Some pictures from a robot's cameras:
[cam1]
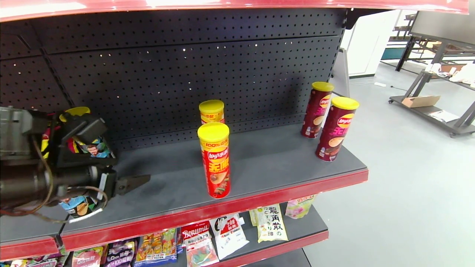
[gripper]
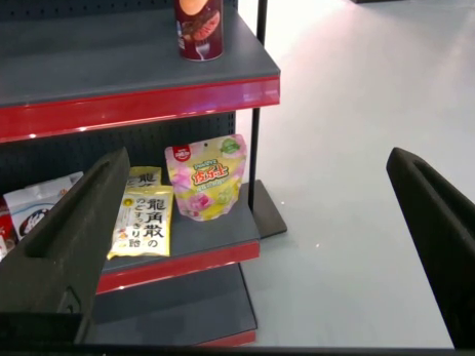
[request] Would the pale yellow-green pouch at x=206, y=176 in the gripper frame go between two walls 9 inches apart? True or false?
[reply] True
